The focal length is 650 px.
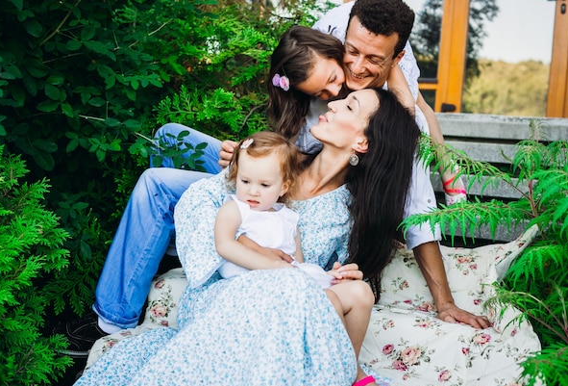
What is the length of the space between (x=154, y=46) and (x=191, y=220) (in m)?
1.09

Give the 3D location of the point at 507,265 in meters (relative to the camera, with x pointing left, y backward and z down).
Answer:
(-0.86, -2.51, 0.28)

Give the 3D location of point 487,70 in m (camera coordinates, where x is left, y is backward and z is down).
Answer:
(-1.78, -5.73, -1.07)

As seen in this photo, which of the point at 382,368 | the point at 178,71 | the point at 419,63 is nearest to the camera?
the point at 382,368

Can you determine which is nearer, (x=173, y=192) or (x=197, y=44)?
(x=173, y=192)

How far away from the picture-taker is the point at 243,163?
2430 millimetres

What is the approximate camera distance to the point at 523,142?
2379 millimetres

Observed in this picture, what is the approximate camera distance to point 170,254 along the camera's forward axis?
303cm

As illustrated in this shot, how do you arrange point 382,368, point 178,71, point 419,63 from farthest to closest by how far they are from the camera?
point 419,63
point 178,71
point 382,368

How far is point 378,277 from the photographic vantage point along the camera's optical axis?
2902mm

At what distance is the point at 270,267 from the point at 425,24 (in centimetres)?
400

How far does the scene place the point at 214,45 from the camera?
135 inches

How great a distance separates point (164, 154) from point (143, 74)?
35 centimetres

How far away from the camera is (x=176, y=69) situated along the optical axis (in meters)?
3.08

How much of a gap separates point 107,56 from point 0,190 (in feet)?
2.43

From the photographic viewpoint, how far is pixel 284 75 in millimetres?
3115

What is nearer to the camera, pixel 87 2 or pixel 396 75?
pixel 87 2

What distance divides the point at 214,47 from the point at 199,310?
1590 millimetres

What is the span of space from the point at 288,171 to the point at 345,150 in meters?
0.35

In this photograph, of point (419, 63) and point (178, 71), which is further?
point (419, 63)

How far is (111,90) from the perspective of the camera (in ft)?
8.95

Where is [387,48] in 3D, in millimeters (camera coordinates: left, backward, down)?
(-469, -2955, -652)

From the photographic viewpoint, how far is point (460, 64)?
568 centimetres
